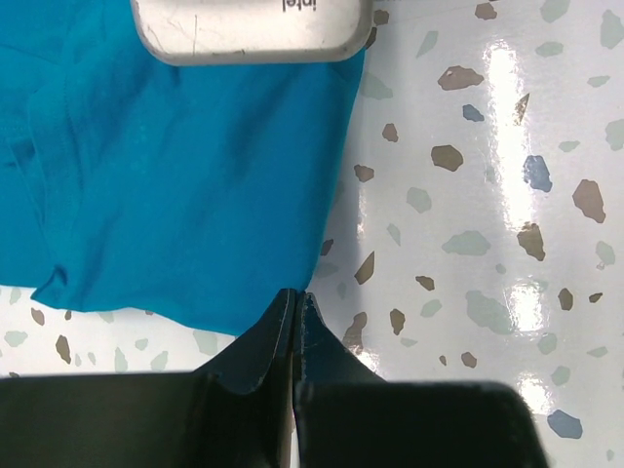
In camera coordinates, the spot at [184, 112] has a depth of 213 millimeters.
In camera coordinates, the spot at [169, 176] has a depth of 218 millimeters.
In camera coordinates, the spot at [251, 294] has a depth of 212 millimeters.
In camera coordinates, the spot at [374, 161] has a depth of 199 millimeters.
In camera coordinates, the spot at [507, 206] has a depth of 184 millimeters.
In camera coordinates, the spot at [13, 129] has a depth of 240 millimeters.
